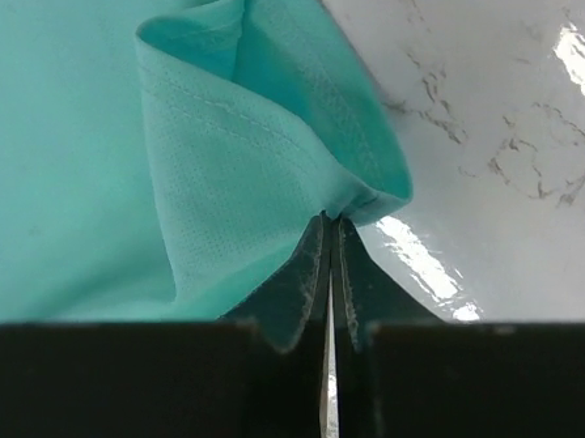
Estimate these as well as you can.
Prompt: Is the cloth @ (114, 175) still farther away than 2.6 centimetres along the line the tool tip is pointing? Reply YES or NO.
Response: YES

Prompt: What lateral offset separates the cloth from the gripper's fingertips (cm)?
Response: left 9

